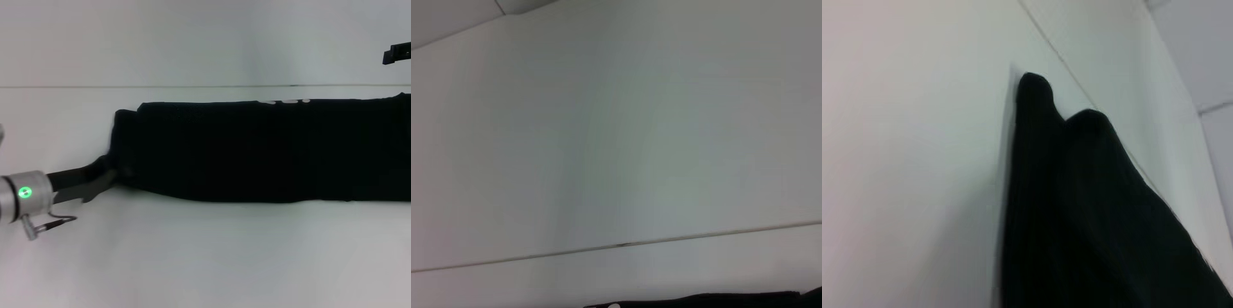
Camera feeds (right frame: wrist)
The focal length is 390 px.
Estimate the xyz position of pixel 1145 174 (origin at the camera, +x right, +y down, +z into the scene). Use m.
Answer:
(0.144, 0.021, 0.462)

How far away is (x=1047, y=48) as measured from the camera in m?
0.323

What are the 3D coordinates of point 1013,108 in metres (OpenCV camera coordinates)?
(-0.006, -0.030, 0.246)

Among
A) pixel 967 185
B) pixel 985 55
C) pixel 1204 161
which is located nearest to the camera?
pixel 967 185

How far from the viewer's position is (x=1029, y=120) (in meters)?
0.245

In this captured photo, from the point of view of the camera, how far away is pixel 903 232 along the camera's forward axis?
0.146 m

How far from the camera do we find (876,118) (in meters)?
0.152

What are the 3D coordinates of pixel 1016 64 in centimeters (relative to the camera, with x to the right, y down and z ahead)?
(-0.5, -6.3, 26.7)

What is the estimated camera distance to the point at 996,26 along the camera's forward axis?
10.25 inches

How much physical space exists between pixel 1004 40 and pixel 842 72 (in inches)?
5.45

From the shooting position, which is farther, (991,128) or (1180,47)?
(1180,47)

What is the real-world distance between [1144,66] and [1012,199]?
52.2 centimetres

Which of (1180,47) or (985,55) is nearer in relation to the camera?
(985,55)

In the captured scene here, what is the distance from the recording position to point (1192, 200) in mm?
667

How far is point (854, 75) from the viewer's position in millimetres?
150

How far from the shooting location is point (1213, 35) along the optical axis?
0.934m

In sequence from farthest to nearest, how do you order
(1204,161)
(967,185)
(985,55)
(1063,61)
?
(1204,161) → (1063,61) → (985,55) → (967,185)

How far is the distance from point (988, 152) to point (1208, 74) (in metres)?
0.979

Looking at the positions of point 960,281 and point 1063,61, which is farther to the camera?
point 1063,61

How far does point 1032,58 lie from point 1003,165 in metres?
0.112

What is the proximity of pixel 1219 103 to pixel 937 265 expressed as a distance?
112.5cm

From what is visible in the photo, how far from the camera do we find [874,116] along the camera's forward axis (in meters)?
0.152

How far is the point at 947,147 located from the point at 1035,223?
68mm
